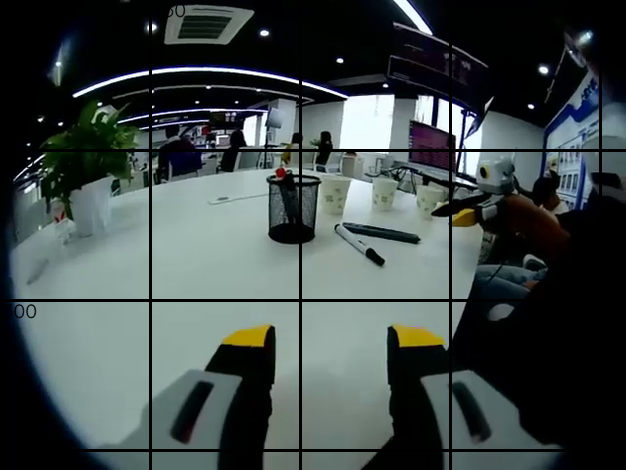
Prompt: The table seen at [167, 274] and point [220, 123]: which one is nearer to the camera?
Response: Should be the table seen at [167, 274].

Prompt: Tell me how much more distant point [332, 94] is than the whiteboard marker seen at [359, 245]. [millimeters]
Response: It's 4666 mm farther away.

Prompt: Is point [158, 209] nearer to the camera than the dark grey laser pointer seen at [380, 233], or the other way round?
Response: The dark grey laser pointer seen at [380, 233], I think.

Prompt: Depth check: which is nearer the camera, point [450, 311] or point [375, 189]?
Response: Point [450, 311], I think.

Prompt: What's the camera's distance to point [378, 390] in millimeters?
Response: About 123 mm.

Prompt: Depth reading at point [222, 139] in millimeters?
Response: Looks like 2937 mm.

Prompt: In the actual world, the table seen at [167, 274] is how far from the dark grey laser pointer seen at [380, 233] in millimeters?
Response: I get 359 mm.

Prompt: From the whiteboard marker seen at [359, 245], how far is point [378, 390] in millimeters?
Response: About 226 mm apart.

